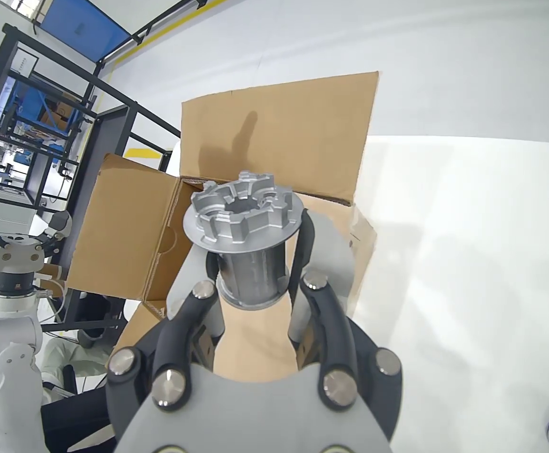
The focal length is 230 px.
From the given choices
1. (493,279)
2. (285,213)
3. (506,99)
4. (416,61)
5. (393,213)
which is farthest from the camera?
(416,61)

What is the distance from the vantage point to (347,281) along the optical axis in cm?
9.2

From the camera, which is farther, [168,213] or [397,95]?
[397,95]

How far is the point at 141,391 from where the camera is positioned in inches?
2.43

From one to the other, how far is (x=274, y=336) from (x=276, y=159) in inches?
7.75

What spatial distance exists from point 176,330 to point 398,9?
1.686 metres

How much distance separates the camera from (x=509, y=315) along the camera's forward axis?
26.2 centimetres

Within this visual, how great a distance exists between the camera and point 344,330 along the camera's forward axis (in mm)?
72

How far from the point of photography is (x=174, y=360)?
0.202 feet

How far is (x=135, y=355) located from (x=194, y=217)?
55 mm

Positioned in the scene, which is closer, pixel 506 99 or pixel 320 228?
pixel 320 228

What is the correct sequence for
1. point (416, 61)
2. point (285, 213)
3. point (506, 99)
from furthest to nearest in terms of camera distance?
point (416, 61) → point (506, 99) → point (285, 213)

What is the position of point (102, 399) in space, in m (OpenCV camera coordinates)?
(-0.646, 0.656, 0.819)

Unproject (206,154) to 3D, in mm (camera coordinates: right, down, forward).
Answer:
(-103, -105, 340)

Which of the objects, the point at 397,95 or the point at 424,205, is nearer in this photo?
the point at 424,205

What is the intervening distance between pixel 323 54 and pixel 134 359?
5.237ft

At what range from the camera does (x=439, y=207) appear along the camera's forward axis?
0.322 metres

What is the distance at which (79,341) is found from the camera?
4.256 ft

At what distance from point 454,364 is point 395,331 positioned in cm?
7.4

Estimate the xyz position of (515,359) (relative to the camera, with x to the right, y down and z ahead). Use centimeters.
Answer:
(28.1, 15.6, 25.1)

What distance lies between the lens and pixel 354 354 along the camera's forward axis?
0.068 metres

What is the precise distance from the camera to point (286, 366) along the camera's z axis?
23.7cm

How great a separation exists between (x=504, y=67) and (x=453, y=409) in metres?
1.214
